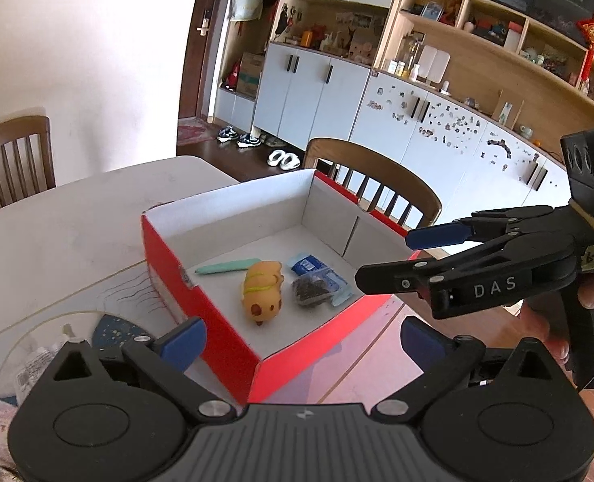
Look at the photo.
Hey, which is nearer the camera, the orange toy animal at (263, 291) or the mint green pen at (226, 266)?

the orange toy animal

Determine the additional camera distance of the surface at (556, 159) over the surface at (436, 233). Give it in cm.

approx. 96.2 centimeters

Camera distance of the white table at (64, 228) in cm?

approx. 38.5 centimeters

How far does the camera sit from the dark tea packet at (313, 291) in cm?

approx. 36.4 centimeters

Given the surface at (89, 56) and the surface at (368, 144), return the one farther from the camera.

the surface at (368, 144)

Quick sanity check: the surface at (177, 196) more than 20 centimeters out from the camera? Reply YES or NO.

YES

